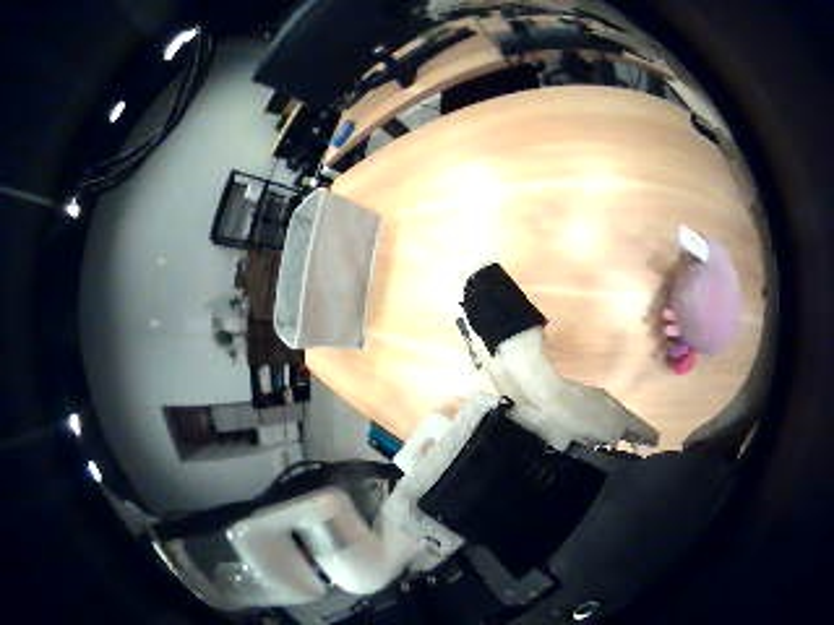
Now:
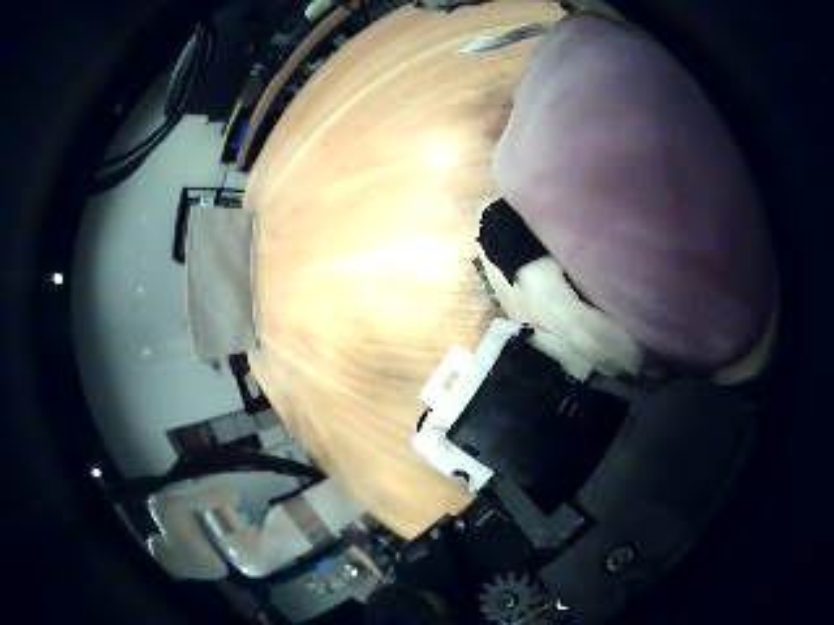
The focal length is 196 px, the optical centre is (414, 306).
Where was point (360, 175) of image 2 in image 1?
[581, 245]
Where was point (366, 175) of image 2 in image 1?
[585, 247]
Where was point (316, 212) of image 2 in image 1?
[533, 250]
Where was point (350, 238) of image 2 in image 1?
[573, 277]
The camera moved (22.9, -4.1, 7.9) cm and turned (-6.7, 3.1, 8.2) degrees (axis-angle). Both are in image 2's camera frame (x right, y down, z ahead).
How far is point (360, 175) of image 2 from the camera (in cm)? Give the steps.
In image 1: (581, 245)
Lens distortion: too large to triangulate
Depth: about 11.9 cm
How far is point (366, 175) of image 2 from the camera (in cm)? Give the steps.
In image 1: (585, 247)
Lens distortion: too large to triangulate
Depth: about 11.6 cm
